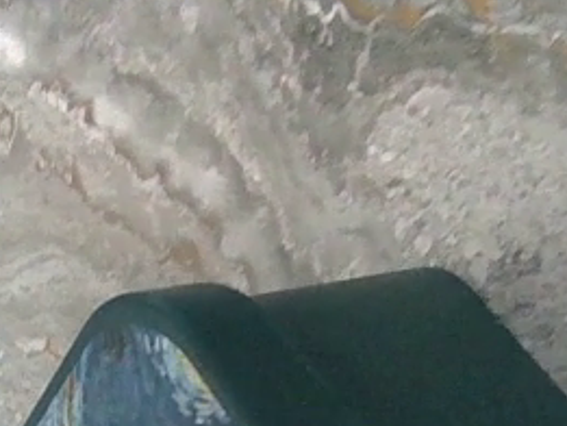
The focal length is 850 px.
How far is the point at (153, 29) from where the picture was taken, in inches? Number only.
8
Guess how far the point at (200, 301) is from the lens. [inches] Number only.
4
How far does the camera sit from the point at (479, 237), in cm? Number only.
16
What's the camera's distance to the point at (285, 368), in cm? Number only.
11
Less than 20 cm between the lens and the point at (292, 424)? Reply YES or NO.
YES.
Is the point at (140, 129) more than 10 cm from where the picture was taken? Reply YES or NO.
YES.
